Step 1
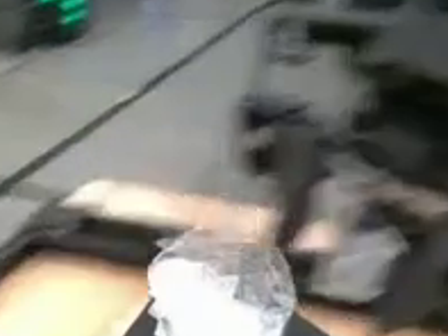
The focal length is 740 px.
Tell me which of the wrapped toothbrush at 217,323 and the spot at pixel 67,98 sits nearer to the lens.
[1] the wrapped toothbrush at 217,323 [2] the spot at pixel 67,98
[1]

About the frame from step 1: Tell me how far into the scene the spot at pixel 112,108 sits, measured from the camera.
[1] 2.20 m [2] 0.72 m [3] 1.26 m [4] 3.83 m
[4]

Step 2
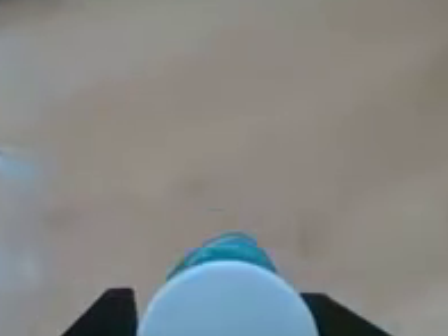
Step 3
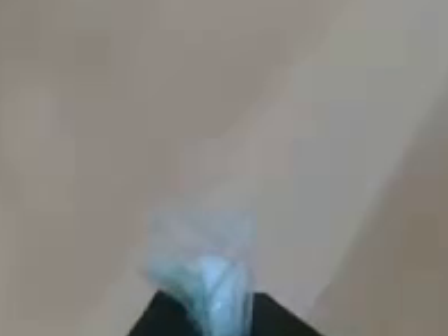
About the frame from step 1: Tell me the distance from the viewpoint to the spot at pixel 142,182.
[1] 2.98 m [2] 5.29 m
[1]

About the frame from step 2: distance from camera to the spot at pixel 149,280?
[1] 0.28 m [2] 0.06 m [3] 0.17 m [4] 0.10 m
[1]

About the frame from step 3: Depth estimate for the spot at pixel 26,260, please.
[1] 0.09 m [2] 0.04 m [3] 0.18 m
[3]

